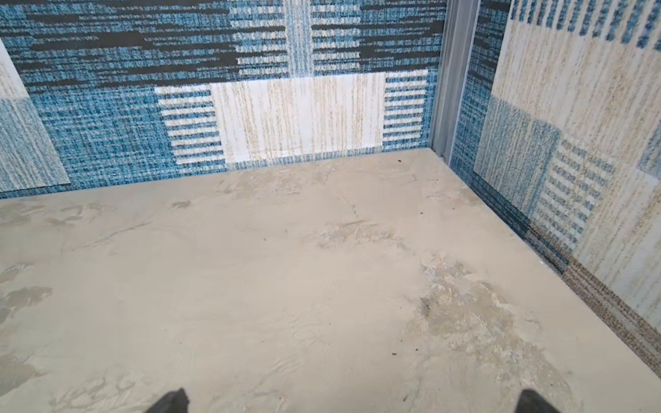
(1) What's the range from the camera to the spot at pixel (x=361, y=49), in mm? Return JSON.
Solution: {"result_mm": 493}
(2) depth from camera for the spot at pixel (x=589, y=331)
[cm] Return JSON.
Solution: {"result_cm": 26.1}
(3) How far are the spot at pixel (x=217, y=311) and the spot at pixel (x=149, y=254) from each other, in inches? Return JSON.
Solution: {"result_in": 4.5}
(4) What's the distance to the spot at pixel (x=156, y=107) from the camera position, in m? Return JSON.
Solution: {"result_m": 0.477}
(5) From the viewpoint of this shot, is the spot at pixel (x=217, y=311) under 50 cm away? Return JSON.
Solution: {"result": true}
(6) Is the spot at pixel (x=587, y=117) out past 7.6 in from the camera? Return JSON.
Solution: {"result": true}
